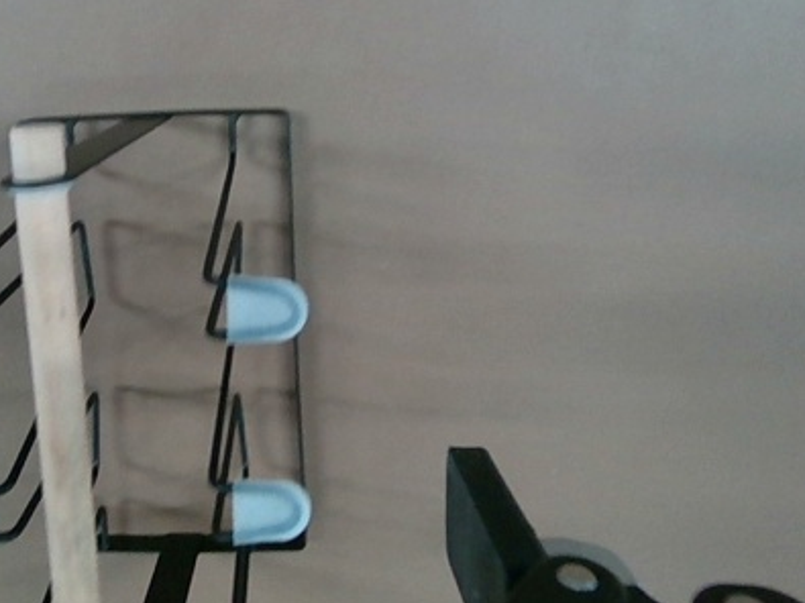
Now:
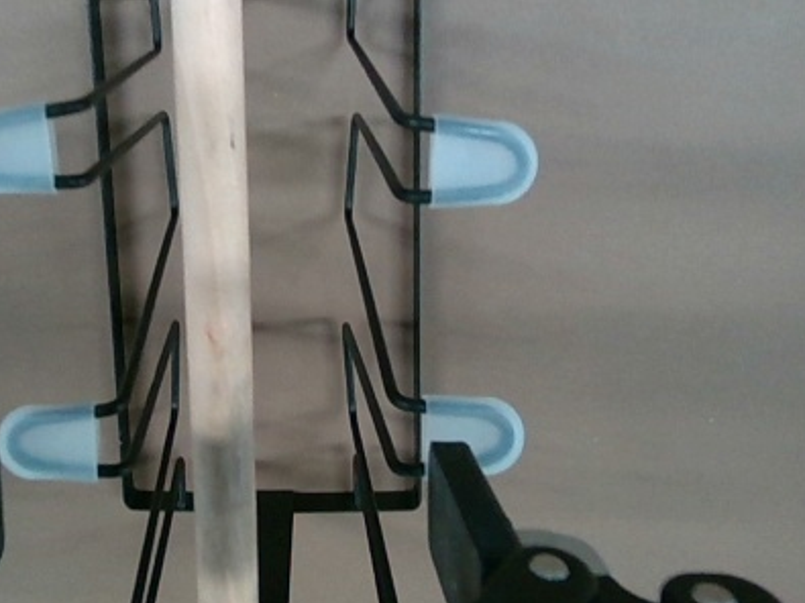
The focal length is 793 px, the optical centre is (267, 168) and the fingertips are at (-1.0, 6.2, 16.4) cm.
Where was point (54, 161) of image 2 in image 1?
out of view
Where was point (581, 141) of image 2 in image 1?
[429, 240]
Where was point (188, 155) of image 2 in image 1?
[32, 322]
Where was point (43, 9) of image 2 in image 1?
out of view
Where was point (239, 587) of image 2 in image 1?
out of view
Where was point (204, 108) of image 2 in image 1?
[41, 290]
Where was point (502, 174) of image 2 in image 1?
[280, 318]
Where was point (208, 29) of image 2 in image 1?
[41, 237]
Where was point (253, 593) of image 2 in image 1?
out of view
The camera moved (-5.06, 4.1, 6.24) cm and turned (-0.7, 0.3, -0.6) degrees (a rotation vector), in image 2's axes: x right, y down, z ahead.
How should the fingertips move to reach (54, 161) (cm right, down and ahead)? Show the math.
Match in image 1: out of view, so can't triangulate
Depth by eye ≈ 18.0 cm
Right of the camera = (x - centre x) · depth / focal length = (54 - 267) · 18.0 / 793 = -4.8 cm
Down from the camera = (y - centre y) · depth / focal length = (161 - 168) · 18.0 / 793 = -0.2 cm
From the fingertips = (right, down, depth) - fingertips = (-4.8, -0.2, 18.0) - (-1.0, 6.2, 16.4) = (-3.8, -6.4, 1.6) cm
Is that point where the fingertips would close? no
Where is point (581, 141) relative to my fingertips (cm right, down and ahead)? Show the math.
Match in image 1: (429, 240)
Lens distortion: small
Without the rotation = (429, 240) rotated by (0.7, -0.3, 0.6) degrees = (424, 232)
Shift in x = 424 - 581 = -157 px
Pixels from centre = 424 - 267 = 157 px
Depth = (focal length · move right - pixels from centre · move ahead) / shift = (793 · (-5.06) - 157 · 6.24) / (-157) = (-4012.58 - 979.68) / (-157) = -4992.26 / (-157) = 31.8 cm
Right of the camera = (x - centre x) · depth / focal length = (581 - 267) · 31.8 / 793 = 12.6 cm
Down from the camera = (y - centre y) · depth / focal length = (141 - 168) · 31.8 / 793 = -1.1 cm
From the fingertips = (right, down, depth) - fingertips = (12.6, -1.1, 31.8) - (-1.0, 6.2, 16.4) = (13.6, -7.3, 15.4) cm
Is that point where the fingertips would close? no
